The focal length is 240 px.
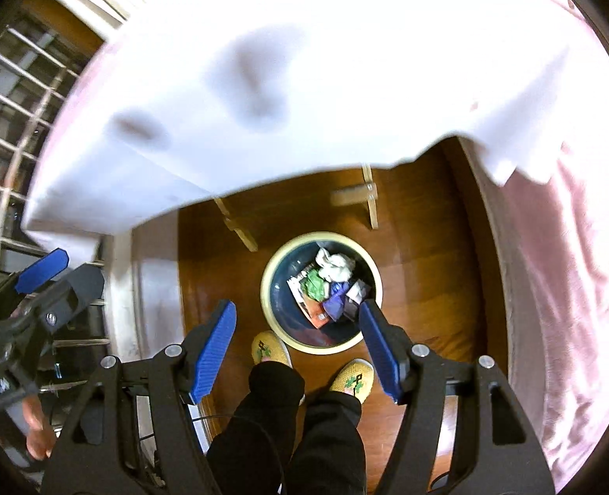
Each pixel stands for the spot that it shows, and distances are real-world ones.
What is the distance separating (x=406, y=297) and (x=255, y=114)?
2.072 ft

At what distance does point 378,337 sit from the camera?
0.088m

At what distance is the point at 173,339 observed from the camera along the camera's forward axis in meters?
0.633

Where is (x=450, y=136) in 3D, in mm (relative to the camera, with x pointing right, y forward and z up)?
(339, 434, 250)

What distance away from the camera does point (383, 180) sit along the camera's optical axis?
69.6 cm

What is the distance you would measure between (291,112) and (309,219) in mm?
611

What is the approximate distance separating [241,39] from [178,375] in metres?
0.139

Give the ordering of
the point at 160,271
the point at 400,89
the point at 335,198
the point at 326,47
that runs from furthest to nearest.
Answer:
the point at 160,271
the point at 335,198
the point at 400,89
the point at 326,47

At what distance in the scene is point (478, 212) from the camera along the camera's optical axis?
40.9 cm

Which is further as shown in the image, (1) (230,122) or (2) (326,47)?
(1) (230,122)

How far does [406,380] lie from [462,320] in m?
0.680

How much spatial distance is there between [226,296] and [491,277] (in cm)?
75.9

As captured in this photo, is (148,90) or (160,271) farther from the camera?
(160,271)

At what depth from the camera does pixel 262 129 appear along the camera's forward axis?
0.138 m

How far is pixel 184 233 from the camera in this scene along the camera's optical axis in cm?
78.9

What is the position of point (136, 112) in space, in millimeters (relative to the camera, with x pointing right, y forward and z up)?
(-98, 97, 77)

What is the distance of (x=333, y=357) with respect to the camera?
64.8 centimetres

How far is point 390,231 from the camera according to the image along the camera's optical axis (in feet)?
2.187

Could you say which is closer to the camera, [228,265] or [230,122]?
[230,122]

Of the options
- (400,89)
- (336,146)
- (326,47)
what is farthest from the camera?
(336,146)

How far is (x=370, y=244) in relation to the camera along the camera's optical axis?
2.219 ft

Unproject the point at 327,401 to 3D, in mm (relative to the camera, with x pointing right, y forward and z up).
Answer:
(64, 537, -407)

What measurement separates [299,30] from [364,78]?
0.151ft
